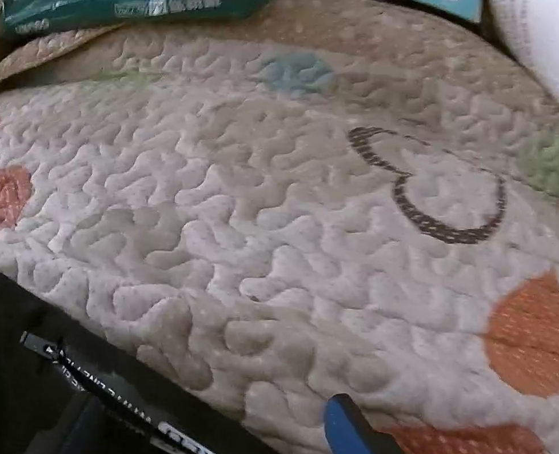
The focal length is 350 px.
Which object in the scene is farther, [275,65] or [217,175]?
[275,65]

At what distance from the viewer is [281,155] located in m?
0.21

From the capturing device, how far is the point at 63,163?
0.20 meters

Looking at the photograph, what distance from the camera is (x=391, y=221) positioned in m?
0.19

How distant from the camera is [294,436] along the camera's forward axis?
4.56 inches

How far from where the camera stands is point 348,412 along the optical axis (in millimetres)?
93

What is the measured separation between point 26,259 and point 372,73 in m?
0.29

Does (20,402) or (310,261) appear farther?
(310,261)

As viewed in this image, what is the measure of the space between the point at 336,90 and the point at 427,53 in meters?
0.10

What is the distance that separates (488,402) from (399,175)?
0.14 meters

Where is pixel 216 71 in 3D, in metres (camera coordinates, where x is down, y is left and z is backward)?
(-0.143, 0.050, -0.295)

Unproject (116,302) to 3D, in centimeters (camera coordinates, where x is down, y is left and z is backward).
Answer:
(3.0, 6.7, -13.1)

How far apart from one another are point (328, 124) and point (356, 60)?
0.09 m

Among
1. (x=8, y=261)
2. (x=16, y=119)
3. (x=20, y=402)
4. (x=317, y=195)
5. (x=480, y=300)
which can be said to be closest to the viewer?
(x=20, y=402)

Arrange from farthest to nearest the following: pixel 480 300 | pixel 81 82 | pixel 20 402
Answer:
pixel 81 82, pixel 480 300, pixel 20 402

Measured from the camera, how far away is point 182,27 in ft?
0.96

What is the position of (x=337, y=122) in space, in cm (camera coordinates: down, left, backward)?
(-7.7, -4.4, -24.7)

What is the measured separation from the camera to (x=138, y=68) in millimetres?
305

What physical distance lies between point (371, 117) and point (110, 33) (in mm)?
268

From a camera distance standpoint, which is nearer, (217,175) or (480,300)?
(480,300)

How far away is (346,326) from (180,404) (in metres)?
0.07

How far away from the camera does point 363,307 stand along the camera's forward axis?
0.488ft

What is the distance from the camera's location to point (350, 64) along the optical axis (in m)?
0.28
